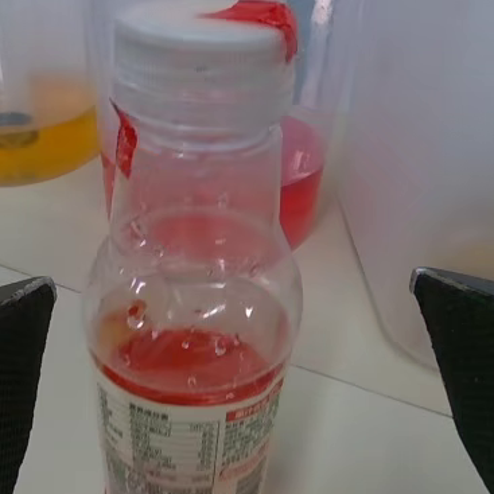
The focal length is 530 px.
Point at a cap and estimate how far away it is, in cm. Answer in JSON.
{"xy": [193, 63], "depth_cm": 8.6}
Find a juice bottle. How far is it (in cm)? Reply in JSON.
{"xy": [193, 295], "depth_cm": 12.8}
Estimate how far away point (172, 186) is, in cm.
11.4
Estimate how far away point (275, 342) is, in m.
0.13
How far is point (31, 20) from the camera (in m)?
0.39
